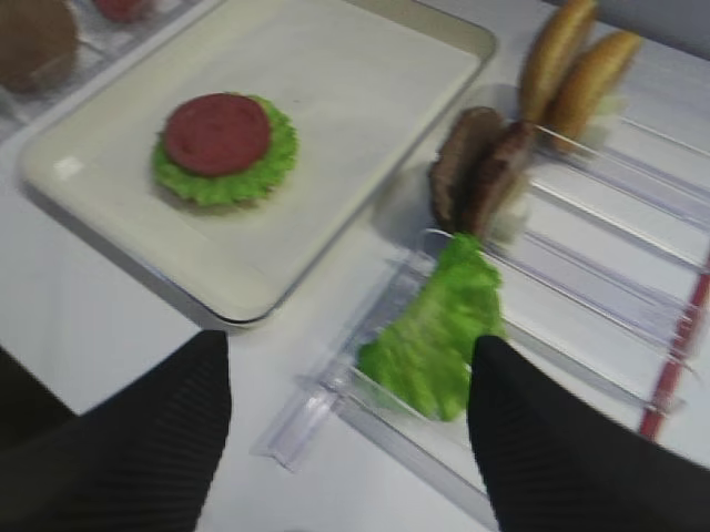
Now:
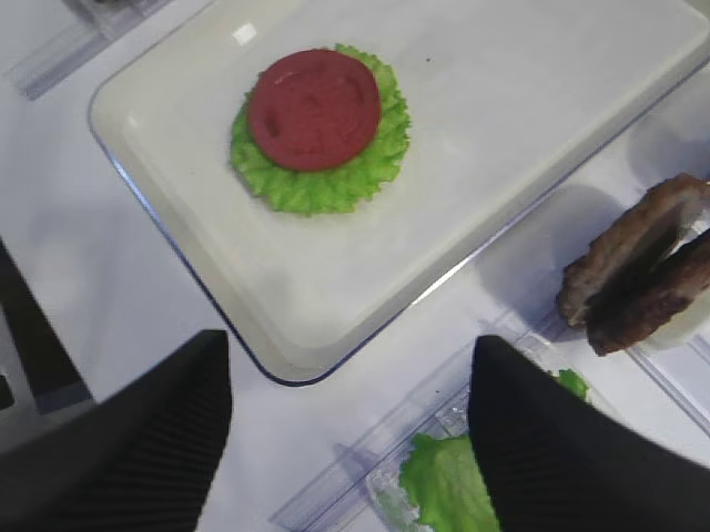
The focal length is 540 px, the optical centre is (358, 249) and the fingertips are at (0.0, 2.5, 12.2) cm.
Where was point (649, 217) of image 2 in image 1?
[466, 123]
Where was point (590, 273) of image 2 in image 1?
[444, 166]
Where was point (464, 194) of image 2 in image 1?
[348, 177]
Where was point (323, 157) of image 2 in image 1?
[234, 160]
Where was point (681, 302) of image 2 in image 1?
[501, 163]
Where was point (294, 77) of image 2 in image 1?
[196, 114]
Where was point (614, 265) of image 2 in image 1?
[457, 160]
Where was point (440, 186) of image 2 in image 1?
[329, 176]
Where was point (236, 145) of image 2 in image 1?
[158, 168]
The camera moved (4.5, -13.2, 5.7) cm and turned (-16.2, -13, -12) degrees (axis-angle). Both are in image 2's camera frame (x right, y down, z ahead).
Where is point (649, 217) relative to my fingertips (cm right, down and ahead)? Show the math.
Same point in image 1: (466, 123)
Lens distortion: small
Without the rotation = (466, 123) rotated by (16.2, 13, 12) degrees = (671, -27)
Parallax in y = -27 − 217 = -244 px
Pixels from centre = -27 − 249 = -276 px
Depth = (focal length × move down − pixels from centre × move ahead) / parallax = (540 × (-13.2) − (-276) × 5.7) / (-244) = (-7128 − (-1573.2)) / (-244) = -5554.8 / (-244) = 22.8 cm
Right of the camera = (x − centre x) × depth / focal length = (649 − 358) × 22.8 / 540 = 12.3 cm
Down from the camera = (y − centre y) × depth / focal length = (217 − 249) × 22.8 / 540 = -1.4 cm
Offset = (right, down, depth) − fingertips = (12.3, -1.4, 22.8) − (0.0, 2.5, 12.2) = (12.3, -3.9, 10.6) cm
Between the fingers? no
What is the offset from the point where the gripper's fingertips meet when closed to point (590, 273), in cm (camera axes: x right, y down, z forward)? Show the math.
Same point in image 1: (444, 166)
Lens distortion: small
Without the rotation = (444, 166) rotated by (16.2, 13, 12) degrees = (627, 24)
Parallax in y = 24 − 273 = -249 px
Pixels from centre = 24 − 249 = -225 px
Depth = (focal length × move down − pixels from centre × move ahead) / parallax = (540 × (-13.2) − (-225) × 5.7) / (-249) = (-7128 − (-1282.5)) / (-249) = -5845.5 / (-249) = 23.5 cm
Right of the camera = (x − centre x) × depth / focal length = (590 − 358) × 23.5 / 540 = 10.1 cm
Down from the camera = (y − centre y) × depth / focal length = (273 − 249) × 23.5 / 540 = 1.0 cm
Offset = (right, down, depth) − fingertips = (10.1, 1.0, 23.5) − (0.0, 2.5, 12.2) = (10.1, -1.5, 11.3) cm
Between the fingers? no
